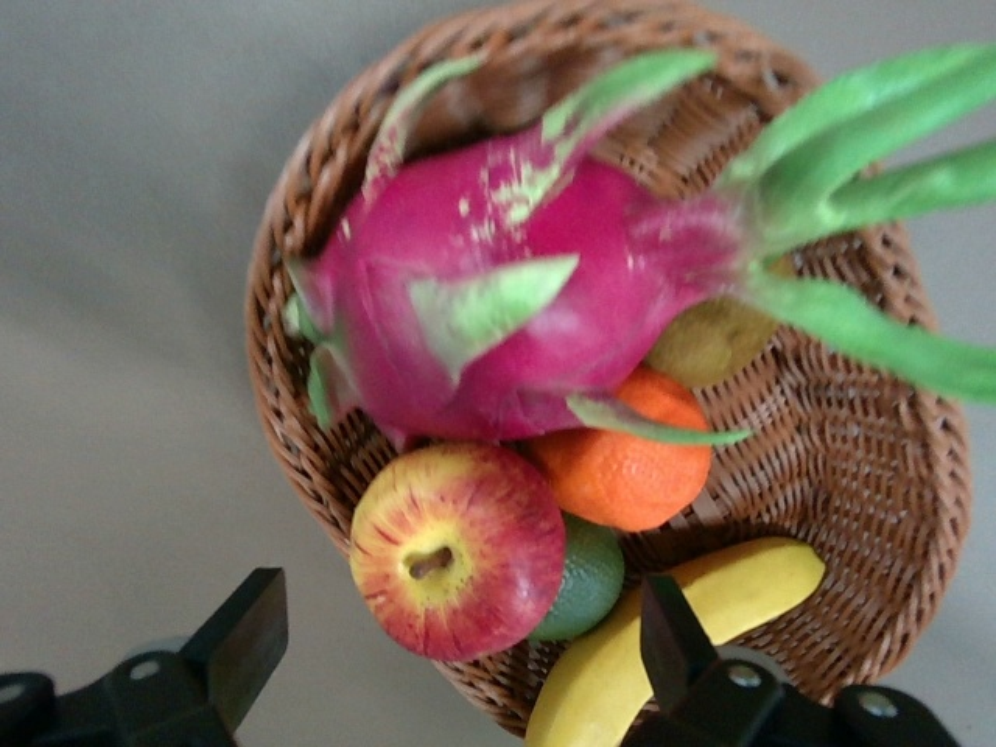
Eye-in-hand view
(1) Could a parallel gripper set to 1 inch close around the apple at pixel <459, 548>?
Solution: no
(2) which of the green fruit at pixel <584, 584> and the dragon fruit at pixel <514, 304> does the camera see from farther away
Answer in a sentence.
Solution: I think the green fruit.
